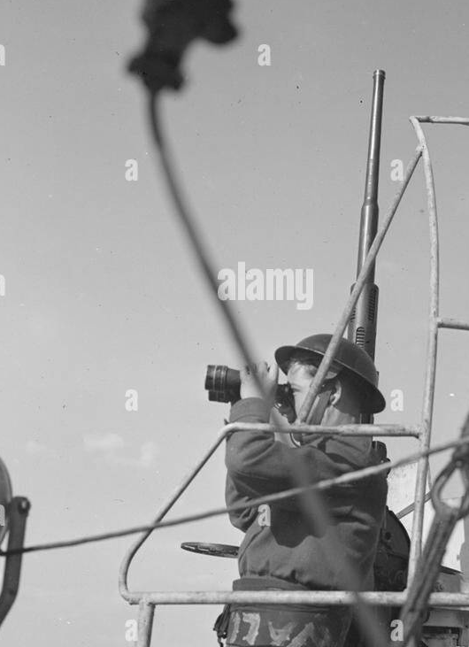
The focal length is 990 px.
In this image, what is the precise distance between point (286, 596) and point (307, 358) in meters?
1.40

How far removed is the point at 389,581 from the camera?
3678 millimetres

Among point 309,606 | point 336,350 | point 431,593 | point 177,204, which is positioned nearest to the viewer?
point 177,204

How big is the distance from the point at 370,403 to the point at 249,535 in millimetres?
845

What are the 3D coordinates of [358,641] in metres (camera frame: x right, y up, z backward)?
(0.45, -1.14, -3.51)

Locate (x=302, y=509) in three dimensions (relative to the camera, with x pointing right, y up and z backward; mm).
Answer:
(221, -605, -3201)

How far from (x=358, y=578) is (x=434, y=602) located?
100 centimetres

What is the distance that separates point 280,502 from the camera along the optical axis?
3215 mm

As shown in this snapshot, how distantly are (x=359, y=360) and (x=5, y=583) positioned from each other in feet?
6.77

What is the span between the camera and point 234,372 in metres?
3.14

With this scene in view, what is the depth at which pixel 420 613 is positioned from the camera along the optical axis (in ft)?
6.03

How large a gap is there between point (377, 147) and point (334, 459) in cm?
259

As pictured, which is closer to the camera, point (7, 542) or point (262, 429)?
point (7, 542)

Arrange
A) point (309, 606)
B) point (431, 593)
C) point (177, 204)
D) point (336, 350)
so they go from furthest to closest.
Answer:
1. point (336, 350)
2. point (309, 606)
3. point (431, 593)
4. point (177, 204)

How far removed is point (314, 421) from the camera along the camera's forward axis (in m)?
3.70

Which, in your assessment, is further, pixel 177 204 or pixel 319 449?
pixel 319 449

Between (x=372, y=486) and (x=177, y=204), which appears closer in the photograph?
(x=177, y=204)

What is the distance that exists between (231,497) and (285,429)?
1320 millimetres

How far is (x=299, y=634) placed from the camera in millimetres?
3034

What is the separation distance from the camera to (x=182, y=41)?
4.75 feet

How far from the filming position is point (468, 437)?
6.17 ft

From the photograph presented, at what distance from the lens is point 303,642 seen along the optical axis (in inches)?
119

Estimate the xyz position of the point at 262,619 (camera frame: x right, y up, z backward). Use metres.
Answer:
(0.09, -0.93, -3.10)
